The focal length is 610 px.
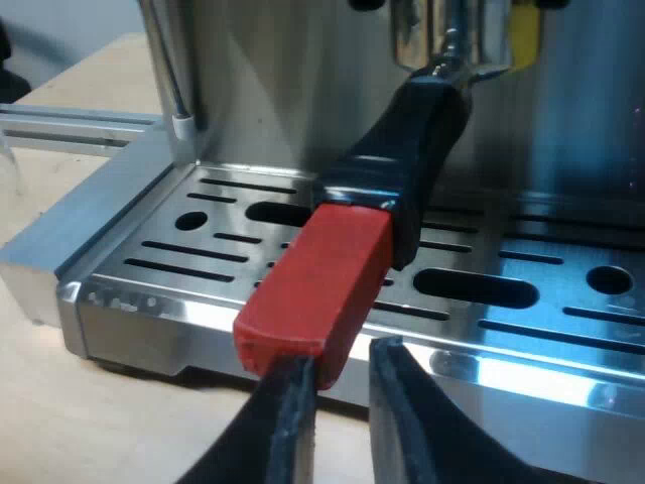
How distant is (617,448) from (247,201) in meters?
0.223

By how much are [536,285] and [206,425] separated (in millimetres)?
171

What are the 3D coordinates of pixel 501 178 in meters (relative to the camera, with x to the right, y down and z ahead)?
(0.091, -0.040, 0.332)

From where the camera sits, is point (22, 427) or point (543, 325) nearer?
point (543, 325)

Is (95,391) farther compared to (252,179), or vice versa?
(252,179)

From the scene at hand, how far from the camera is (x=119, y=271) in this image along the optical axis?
1.043 feet

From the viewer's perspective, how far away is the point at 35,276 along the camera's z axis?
0.330 meters

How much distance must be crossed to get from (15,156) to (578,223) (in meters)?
0.488

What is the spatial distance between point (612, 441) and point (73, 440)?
0.247 metres

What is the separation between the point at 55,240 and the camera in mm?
345

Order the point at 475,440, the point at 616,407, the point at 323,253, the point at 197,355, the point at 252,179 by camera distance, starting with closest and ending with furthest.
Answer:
1. the point at 475,440
2. the point at 323,253
3. the point at 616,407
4. the point at 197,355
5. the point at 252,179

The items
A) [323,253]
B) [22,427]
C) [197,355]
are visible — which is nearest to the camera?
[323,253]

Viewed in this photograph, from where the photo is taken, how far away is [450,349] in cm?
25.7

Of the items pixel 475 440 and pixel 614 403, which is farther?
pixel 614 403

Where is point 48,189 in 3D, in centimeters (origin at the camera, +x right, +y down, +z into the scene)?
(-23.6, -5.4, 51.9)

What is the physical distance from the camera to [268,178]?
36.9cm

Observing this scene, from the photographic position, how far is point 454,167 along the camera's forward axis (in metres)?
0.334

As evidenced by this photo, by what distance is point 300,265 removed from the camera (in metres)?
0.138

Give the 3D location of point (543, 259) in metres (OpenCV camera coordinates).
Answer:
(0.103, 0.003, 0.299)

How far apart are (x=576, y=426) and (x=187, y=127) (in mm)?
262

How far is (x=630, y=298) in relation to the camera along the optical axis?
0.887ft

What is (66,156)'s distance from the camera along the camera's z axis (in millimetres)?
552

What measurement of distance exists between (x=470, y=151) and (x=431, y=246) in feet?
0.185
